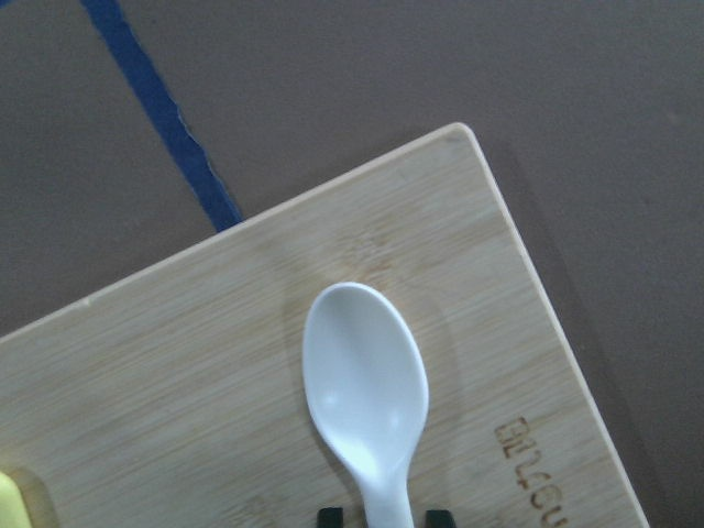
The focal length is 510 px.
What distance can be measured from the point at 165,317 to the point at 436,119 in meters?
0.101

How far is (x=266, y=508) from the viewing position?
0.149 m

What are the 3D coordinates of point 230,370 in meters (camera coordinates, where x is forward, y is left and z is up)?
(0.146, 0.035, -0.029)

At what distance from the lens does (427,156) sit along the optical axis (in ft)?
0.474

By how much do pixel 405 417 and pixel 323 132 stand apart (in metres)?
0.089

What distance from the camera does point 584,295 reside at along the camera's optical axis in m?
0.166

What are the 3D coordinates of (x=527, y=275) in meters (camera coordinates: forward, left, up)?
(0.148, -0.050, -0.002)

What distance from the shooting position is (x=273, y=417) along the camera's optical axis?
0.484 feet

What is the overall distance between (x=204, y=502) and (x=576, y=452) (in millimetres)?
110

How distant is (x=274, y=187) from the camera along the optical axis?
16.0 cm

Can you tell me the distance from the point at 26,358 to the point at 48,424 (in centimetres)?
2.0

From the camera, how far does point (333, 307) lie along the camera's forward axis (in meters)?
0.144

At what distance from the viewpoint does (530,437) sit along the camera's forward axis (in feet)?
0.494

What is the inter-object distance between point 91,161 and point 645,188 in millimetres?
175

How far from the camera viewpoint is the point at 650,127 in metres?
0.163

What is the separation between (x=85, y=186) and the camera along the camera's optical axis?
0.158m

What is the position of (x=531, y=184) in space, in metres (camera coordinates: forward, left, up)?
(0.163, -0.057, 0.026)

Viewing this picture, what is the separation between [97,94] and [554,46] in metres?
0.143
